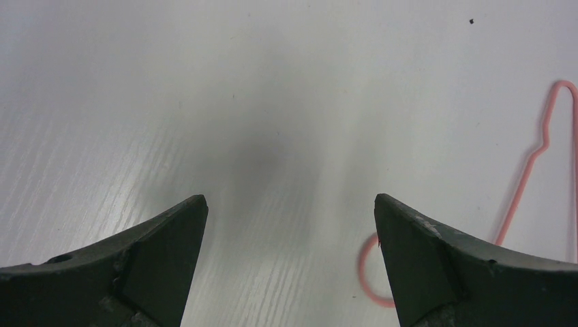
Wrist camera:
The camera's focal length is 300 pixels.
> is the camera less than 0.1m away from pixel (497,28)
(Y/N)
N
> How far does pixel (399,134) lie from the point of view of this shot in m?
0.220m
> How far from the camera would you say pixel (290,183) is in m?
0.192m
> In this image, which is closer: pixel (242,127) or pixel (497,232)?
pixel (242,127)
